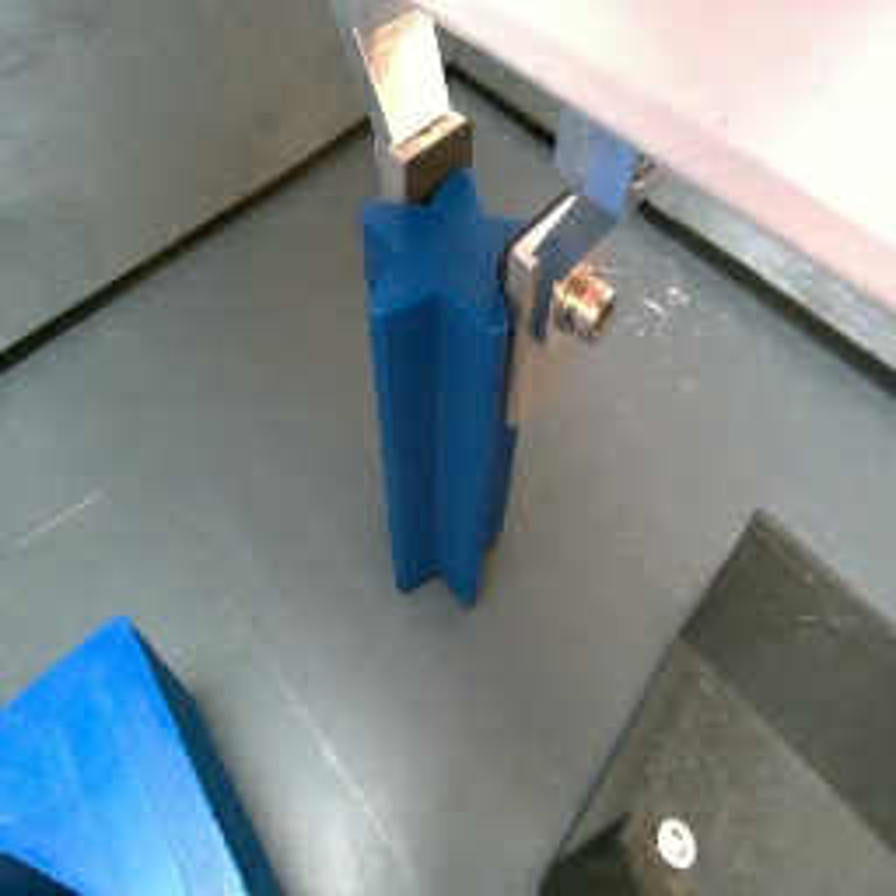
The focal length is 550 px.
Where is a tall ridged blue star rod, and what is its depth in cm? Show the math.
Location: (439, 323)
Endpoints: (379, 395), (501, 385)
Apparent size = sqrt((501 - 379)^2 + (395 - 385)^2) = 122 px
Real size: about 3.1 cm
Distance = focal length * real size / apparent size = 550 * 3.1 / 122 = 14.0 cm
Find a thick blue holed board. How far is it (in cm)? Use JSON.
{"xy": [113, 782], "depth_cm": 11.8}
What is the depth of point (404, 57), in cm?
12.8
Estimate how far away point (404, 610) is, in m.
0.191
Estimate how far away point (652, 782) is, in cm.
16.3
